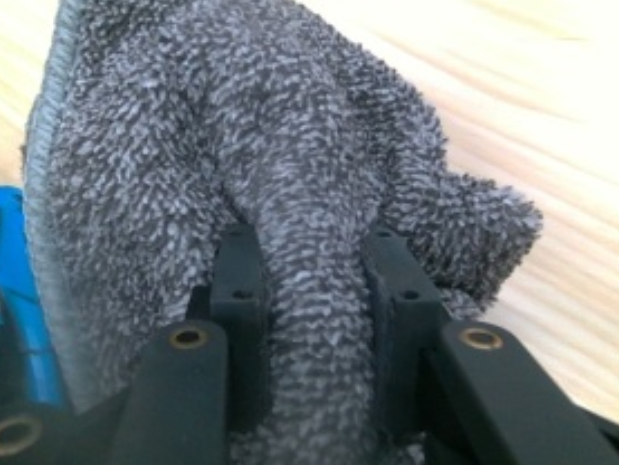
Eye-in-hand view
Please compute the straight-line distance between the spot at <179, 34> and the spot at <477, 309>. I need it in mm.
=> roughly 87 mm
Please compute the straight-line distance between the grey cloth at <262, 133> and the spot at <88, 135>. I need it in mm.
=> roughly 35 mm
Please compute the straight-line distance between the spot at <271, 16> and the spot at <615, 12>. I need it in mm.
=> roughly 141 mm
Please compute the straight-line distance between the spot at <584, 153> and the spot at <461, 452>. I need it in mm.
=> roughly 132 mm
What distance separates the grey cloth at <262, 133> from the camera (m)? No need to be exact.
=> roughly 0.10 m
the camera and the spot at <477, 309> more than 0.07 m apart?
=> yes
